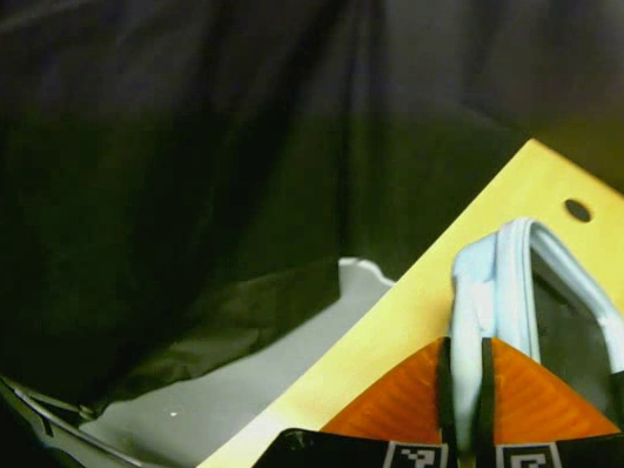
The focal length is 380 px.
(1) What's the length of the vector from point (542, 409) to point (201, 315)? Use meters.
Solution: Estimated: 0.817 m.
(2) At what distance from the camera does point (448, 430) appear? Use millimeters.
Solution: Roughly 85 mm from the viewpoint.
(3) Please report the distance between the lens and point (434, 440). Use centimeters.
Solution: That's 8.2 cm.
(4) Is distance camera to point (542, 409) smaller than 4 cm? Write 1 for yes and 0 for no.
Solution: 0
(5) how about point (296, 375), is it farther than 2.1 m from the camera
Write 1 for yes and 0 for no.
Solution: 0
